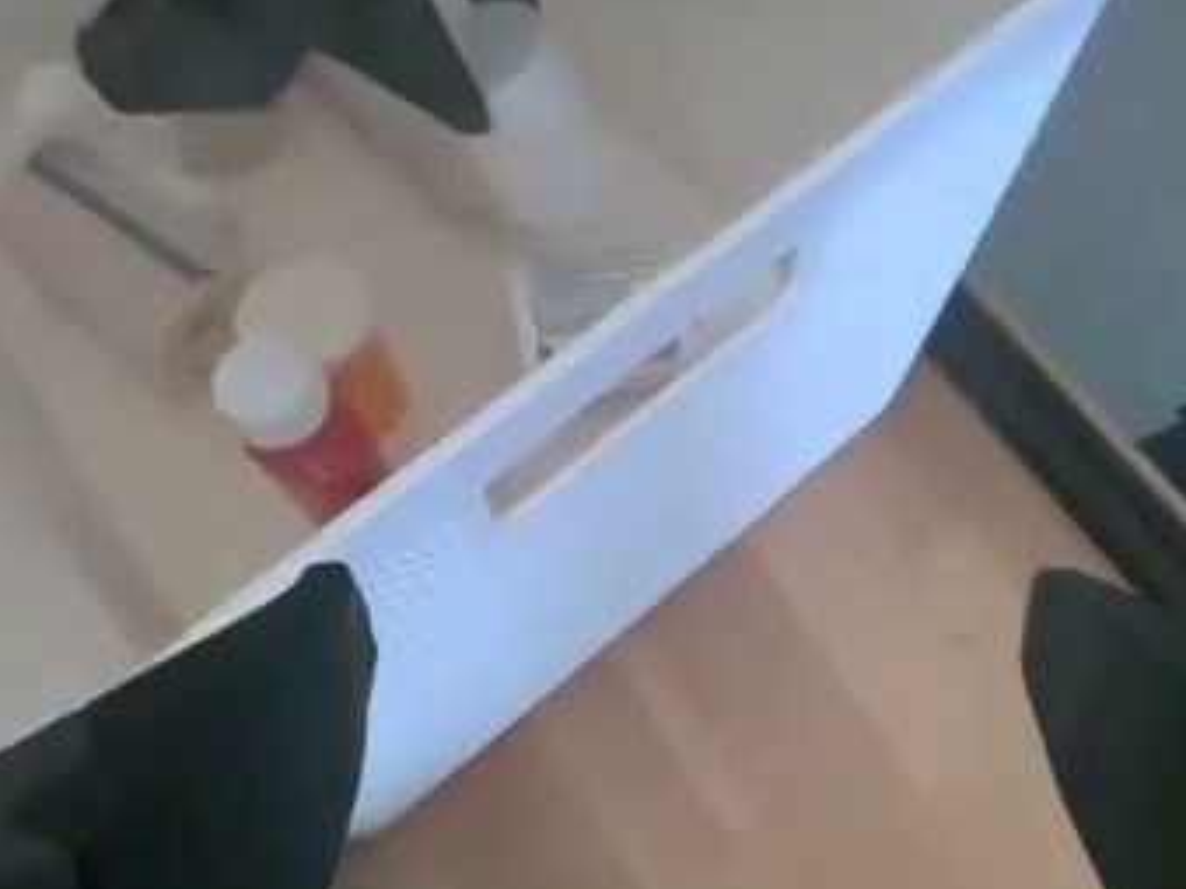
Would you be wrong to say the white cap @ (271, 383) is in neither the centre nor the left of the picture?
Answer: yes
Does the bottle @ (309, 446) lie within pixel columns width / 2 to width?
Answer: no
